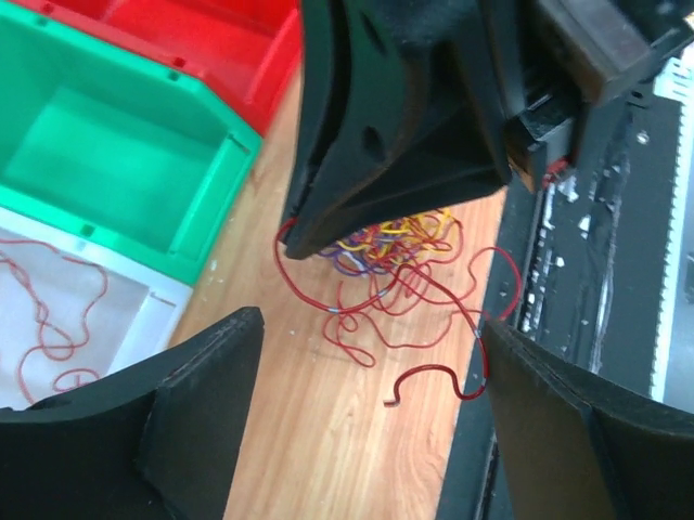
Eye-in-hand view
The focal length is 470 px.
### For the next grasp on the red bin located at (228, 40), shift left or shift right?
Left, I think.

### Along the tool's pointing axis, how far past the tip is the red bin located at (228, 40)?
About 314 millimetres.

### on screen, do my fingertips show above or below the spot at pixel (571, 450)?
The fingertips appear above the spot at pixel (571, 450) in the 2D image.

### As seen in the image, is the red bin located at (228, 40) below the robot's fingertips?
No.

